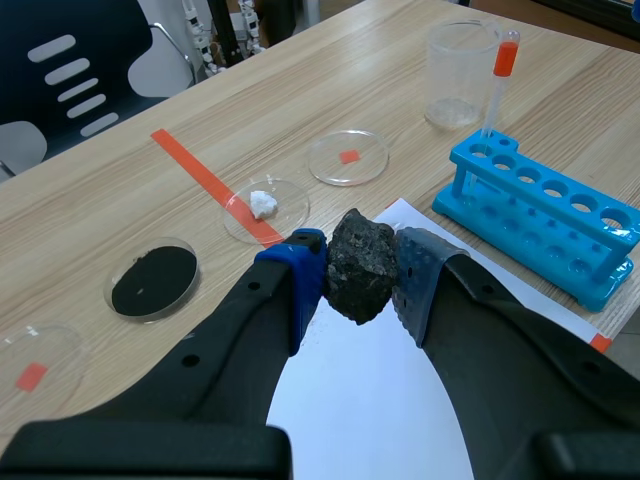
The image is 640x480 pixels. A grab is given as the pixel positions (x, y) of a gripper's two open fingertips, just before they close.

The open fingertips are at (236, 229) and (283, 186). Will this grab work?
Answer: Yes

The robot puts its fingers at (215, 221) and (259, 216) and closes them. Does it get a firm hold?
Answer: No

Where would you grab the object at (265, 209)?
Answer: [[242, 210], [287, 203]]

